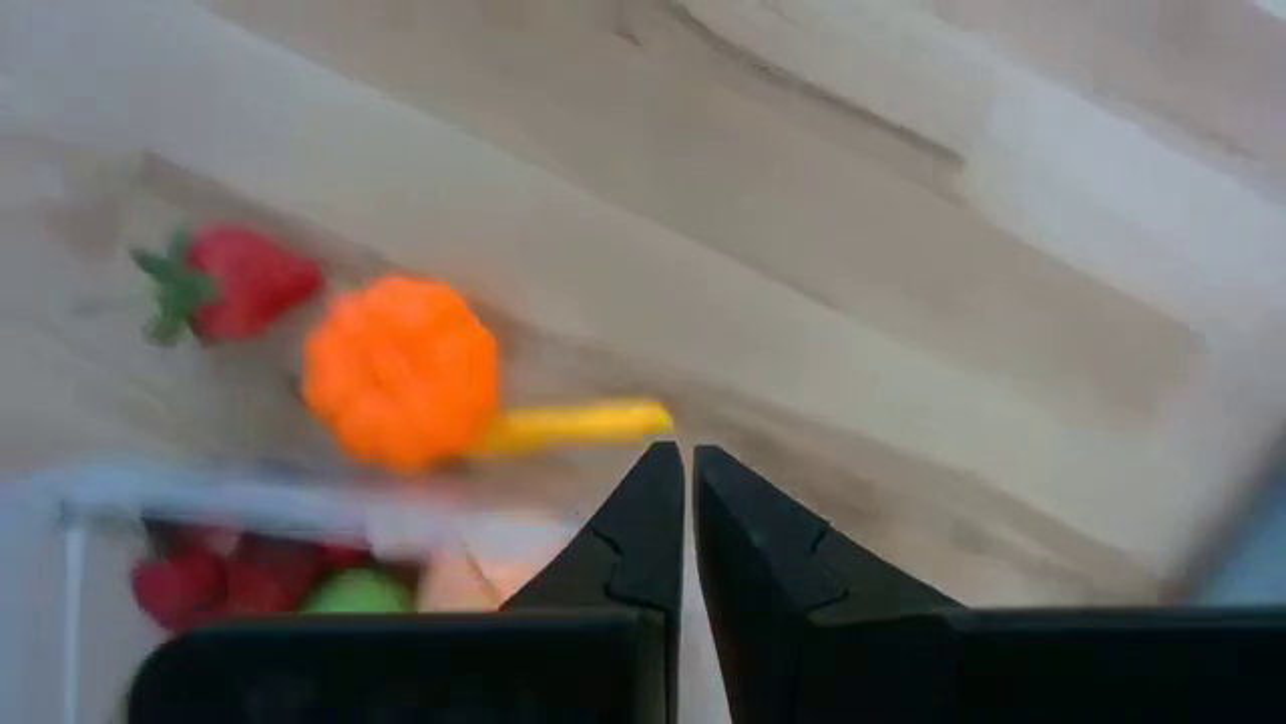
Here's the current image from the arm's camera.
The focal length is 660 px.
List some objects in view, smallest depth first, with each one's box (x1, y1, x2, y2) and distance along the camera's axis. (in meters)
1. orange toy pumpkin: [303, 278, 498, 473]; 0.171 m
2. red strawberry: [133, 225, 324, 346]; 0.174 m
3. red fruit: [131, 549, 223, 631]; 0.178 m
4. red fruit: [219, 561, 313, 615]; 0.182 m
5. green fruit: [301, 569, 414, 613]; 0.182 m
6. red strawberry: [221, 535, 324, 615]; 0.183 m
7. yellow stick: [468, 398, 673, 457]; 0.200 m
8. clear plastic container: [0, 461, 575, 724]; 0.220 m

